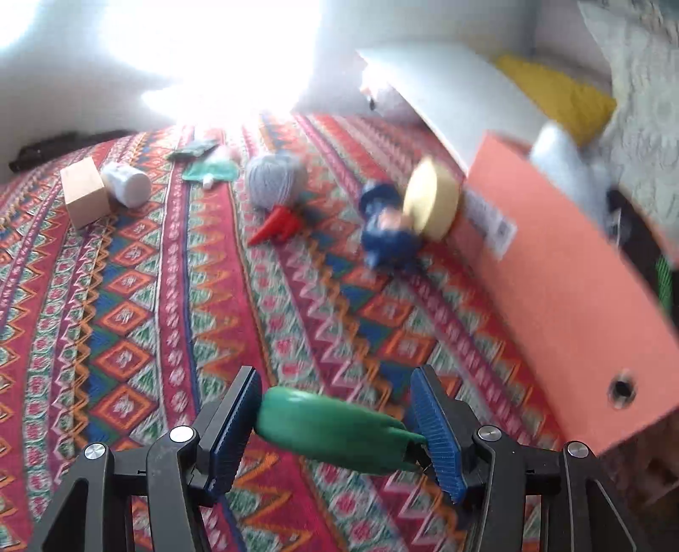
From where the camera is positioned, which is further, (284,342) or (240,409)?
(284,342)

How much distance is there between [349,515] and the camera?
0.115m

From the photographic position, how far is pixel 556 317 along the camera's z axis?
0.557 ft

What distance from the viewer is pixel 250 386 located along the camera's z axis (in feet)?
0.300

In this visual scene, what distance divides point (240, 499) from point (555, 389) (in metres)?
0.240

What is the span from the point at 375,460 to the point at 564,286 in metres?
0.192

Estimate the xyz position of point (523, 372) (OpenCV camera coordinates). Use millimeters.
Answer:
(157, 78, 188)

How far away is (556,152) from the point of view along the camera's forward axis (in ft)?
0.647

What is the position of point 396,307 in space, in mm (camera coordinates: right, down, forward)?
(47, 21, 218)

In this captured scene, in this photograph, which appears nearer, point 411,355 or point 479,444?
point 479,444

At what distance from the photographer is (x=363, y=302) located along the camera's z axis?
21.7cm

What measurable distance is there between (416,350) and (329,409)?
4.98 inches

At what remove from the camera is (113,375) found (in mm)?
144

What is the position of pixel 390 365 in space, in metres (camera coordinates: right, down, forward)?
(0.036, 0.059, 0.183)

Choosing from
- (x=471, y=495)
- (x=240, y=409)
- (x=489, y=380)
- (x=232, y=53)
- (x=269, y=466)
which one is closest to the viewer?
(x=471, y=495)

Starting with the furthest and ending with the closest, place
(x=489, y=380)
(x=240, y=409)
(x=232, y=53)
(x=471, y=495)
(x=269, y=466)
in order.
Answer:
(x=232, y=53) > (x=489, y=380) > (x=269, y=466) > (x=240, y=409) > (x=471, y=495)

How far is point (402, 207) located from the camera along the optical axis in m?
0.276

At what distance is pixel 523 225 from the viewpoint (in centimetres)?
19.9

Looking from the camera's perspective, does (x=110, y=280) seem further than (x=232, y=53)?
No

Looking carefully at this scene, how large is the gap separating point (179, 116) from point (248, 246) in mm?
542

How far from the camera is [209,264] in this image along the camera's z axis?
222mm

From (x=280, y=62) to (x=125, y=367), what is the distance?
0.682m

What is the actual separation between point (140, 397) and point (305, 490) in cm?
12.2
